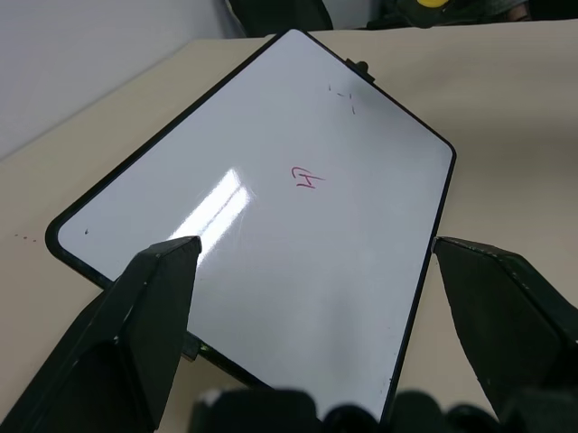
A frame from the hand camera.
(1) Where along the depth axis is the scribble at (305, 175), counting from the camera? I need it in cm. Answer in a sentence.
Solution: The estimated depth of the scribble at (305, 175) from the camera is 24.4 cm.
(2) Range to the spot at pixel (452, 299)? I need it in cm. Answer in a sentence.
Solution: The z-distance from the camera to the spot at pixel (452, 299) is 9.4 cm.
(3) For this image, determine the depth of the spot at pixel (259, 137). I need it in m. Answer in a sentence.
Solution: The camera sees the spot at pixel (259, 137) at a depth of 0.244 m.
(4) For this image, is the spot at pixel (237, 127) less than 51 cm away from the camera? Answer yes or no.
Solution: Yes.
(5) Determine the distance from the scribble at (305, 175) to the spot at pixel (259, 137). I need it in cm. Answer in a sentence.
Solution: The distance separating the scribble at (305, 175) and the spot at pixel (259, 137) is roughly 4.1 cm.
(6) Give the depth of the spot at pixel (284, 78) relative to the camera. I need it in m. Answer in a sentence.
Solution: The camera is separated from the spot at pixel (284, 78) by 0.282 m.
